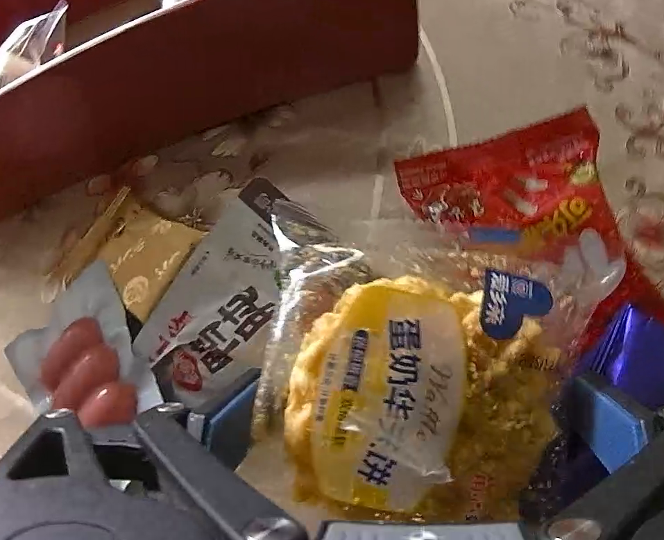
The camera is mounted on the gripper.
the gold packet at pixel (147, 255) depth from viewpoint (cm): 19.2
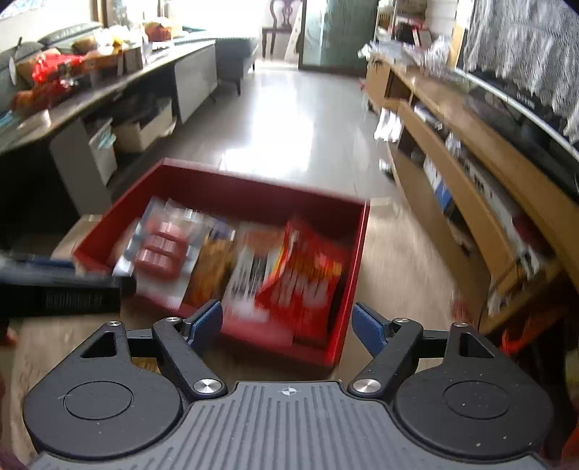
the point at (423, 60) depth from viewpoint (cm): 76.2
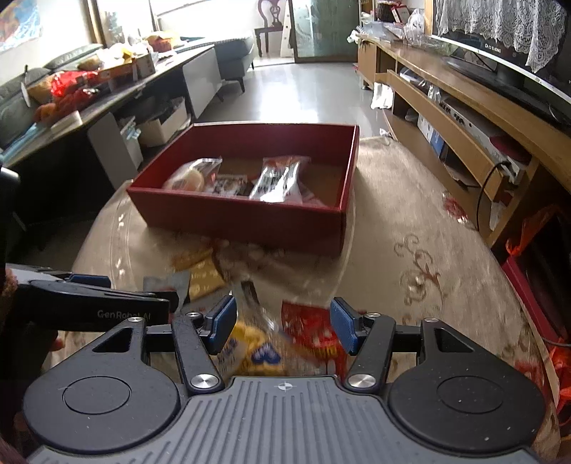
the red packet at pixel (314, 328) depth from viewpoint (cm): 21.2
